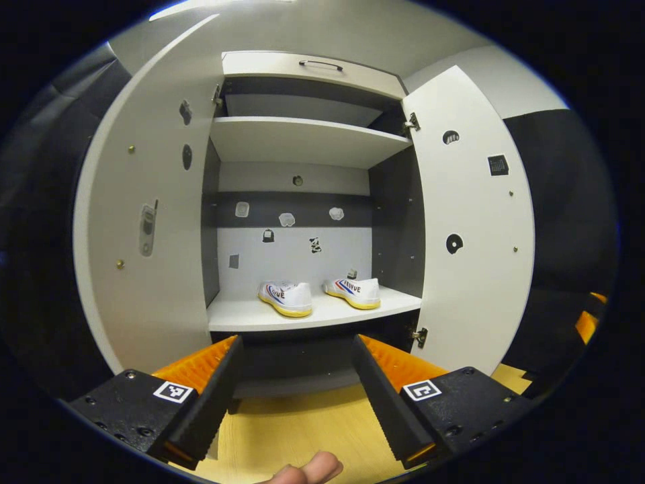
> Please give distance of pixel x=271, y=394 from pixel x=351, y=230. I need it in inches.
22.9 inches
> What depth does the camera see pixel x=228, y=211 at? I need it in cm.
58.1 centimetres
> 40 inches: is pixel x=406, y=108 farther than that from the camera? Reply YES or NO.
NO
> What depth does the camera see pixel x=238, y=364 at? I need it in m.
0.114 metres
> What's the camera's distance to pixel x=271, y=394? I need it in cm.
37.2 centimetres
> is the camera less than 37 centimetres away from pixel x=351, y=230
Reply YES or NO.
NO
